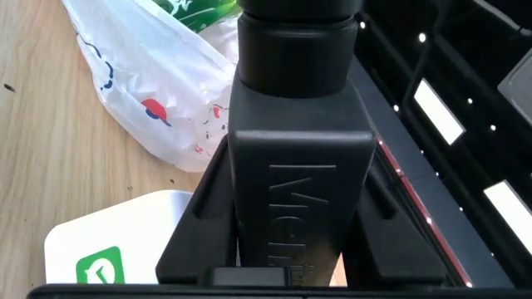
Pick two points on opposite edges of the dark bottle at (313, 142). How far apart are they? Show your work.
Physical size ~ 3.4 cm
Edges: (229, 142), (375, 142)
Size in the image = 375 - 229 = 146 px
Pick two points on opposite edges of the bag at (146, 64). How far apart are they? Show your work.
Physical size ~ 6.9 cm
Edges: (113, 116), (175, 19)
Size in the image = sqrt((175 - 113)**2 + (116 - 19)**2) = 115 px
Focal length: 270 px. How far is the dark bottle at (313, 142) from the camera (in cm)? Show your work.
Depth = focal length * physical size / size in the image = 270 * 3.4 / 146 = 6.3 cm
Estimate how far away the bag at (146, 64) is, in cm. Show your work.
Depth = focal length * physical size / size in the image = 270 * 6.9 / 115 = 16.2 cm
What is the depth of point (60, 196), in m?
0.14
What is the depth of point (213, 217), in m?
0.08
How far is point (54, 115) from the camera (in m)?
0.15
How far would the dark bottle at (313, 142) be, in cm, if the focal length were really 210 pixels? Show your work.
Depth = focal length * physical size / size in the image = 210 * 3.4 / 146 = 4.9 cm
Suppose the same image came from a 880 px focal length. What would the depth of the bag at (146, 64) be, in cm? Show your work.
Depth = focal length * physical size / size in the image = 880 * 6.9 / 115 = 52.8 cm
